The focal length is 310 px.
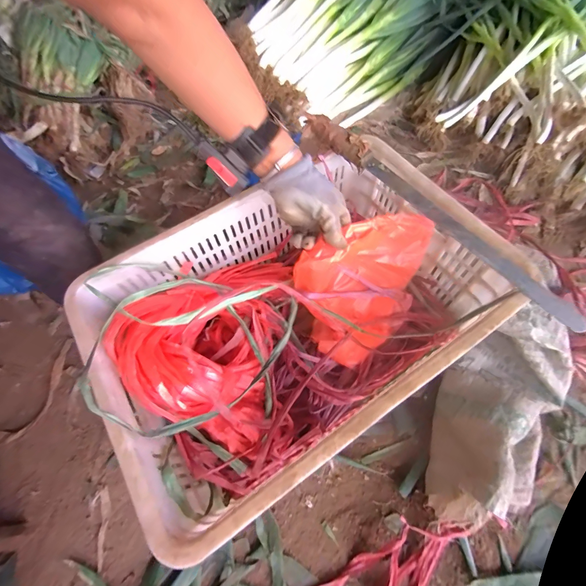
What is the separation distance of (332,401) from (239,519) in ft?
0.722

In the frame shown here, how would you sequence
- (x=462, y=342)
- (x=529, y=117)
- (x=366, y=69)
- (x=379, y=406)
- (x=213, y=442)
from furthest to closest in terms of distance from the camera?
(x=366, y=69) → (x=529, y=117) → (x=213, y=442) → (x=462, y=342) → (x=379, y=406)

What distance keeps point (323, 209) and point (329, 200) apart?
1.2 centimetres

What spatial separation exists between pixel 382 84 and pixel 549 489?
3.993ft

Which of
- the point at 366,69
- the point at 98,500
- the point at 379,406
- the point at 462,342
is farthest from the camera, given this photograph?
the point at 366,69

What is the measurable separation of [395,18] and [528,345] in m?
1.117

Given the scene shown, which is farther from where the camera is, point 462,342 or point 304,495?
point 304,495

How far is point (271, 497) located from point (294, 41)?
1.338 meters

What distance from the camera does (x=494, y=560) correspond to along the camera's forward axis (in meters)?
0.478

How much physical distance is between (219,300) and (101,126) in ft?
3.402

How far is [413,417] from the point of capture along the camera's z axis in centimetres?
58.8

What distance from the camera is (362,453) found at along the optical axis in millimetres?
564

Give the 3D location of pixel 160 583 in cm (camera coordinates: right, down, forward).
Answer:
(-20.9, 46.1, 48.7)

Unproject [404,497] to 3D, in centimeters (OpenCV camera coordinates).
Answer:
(19.3, 35.2, 52.6)

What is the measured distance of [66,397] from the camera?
63.1 centimetres

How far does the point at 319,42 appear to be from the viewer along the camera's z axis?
1.033 metres

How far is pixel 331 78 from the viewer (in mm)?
1083

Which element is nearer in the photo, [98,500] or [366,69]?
[98,500]

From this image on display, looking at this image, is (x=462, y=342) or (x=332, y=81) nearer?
(x=462, y=342)

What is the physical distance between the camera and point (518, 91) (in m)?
0.790

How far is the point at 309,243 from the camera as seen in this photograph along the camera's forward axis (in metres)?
0.408

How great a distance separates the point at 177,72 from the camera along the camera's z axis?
0.282 meters

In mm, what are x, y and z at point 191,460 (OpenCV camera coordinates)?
(-122, 202, 369)
